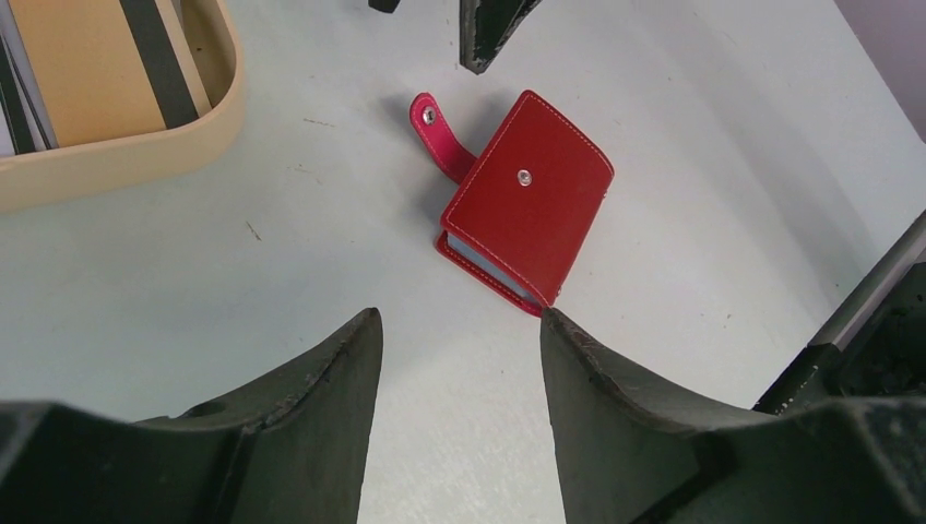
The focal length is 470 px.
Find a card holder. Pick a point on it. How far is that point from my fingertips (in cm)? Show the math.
Where the fingertips would meet: pixel (460, 319), depth ≈ 14.9 cm
Card holder: pixel (522, 207), depth ≈ 24.5 cm
Forward = object depth - fingertip depth = 24.5 - 14.9 = 9.6 cm
Right of the fingertips ≈ 3.1 cm
Down from the fingertips ≈ -4.7 cm
Straight-line distance = sqrt(forward^2 + right^2 + down^2) = sqrt(9.6^2 + 3.1^2 + (-4.7)^2) = 11.1 cm
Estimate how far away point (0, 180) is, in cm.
15.8
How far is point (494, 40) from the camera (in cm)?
19.4
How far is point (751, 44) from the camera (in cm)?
41.6
